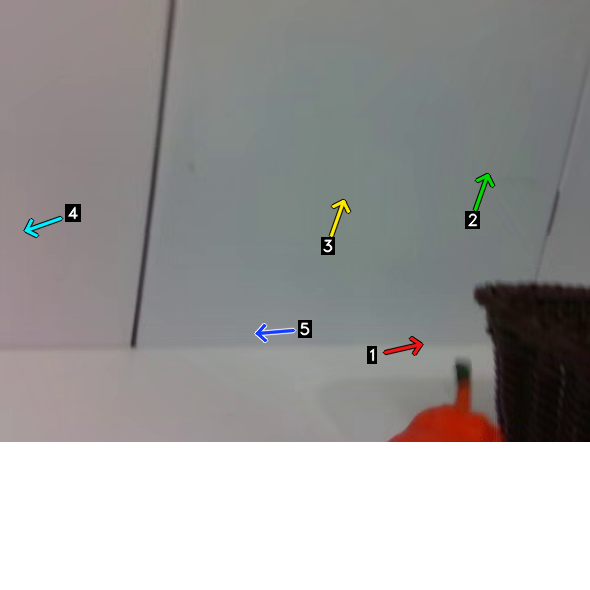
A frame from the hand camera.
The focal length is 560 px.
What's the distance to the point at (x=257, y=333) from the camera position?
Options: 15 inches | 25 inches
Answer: 25 inches
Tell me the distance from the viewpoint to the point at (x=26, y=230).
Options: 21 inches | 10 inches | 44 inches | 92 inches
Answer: 21 inches
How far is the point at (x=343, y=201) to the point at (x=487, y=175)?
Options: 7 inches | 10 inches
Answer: 7 inches
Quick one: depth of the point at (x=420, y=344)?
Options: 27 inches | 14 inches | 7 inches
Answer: 27 inches
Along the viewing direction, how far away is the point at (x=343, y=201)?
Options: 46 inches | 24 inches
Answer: 24 inches
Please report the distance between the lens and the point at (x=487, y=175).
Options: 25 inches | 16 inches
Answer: 25 inches
